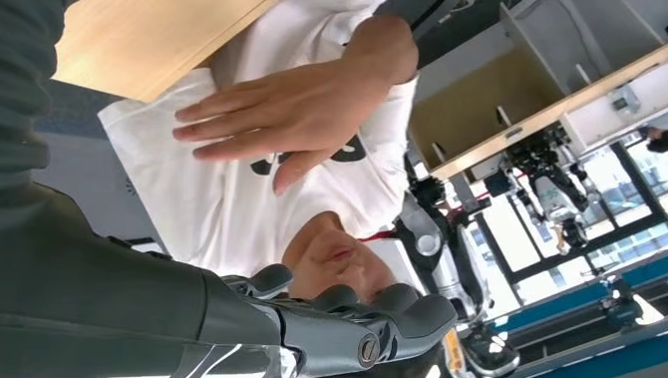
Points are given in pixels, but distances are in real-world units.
Prompt: What is the Euclidean distance between point [462, 72] and point [354, 14]? Round it. Spell it out.
Response: Two hundred eighteen centimetres

Prompt: Can you tell me which is farther away, point [207, 70] or point [456, 220]?
Response: Point [456, 220]

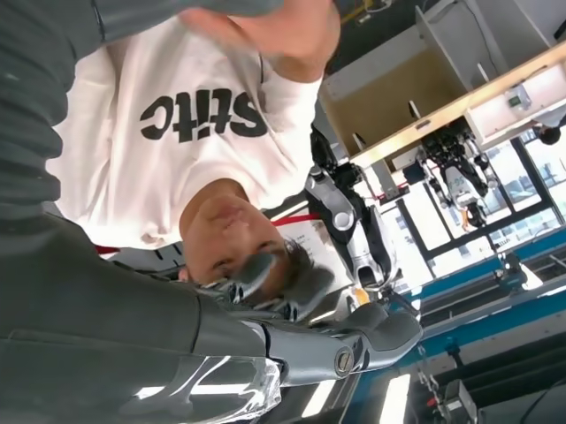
Prompt: What is the Euclidean distance between point [190, 100] and point [172, 50]? Round it. Spell it out.
Response: Seven centimetres

Prompt: Can you tell me which is farther away, point [344, 110] or point [172, 50]?
Response: Point [344, 110]

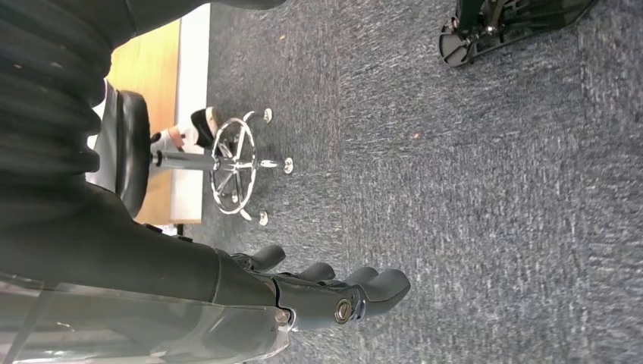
Prompt: What is the Euclidean distance between point [539, 23] and point [384, 260]? Round it. Spell it out.
Response: Forty-six centimetres

Prompt: Can you tell me which is farther away, point [384, 260] or point [539, 23]?
Response: Point [384, 260]

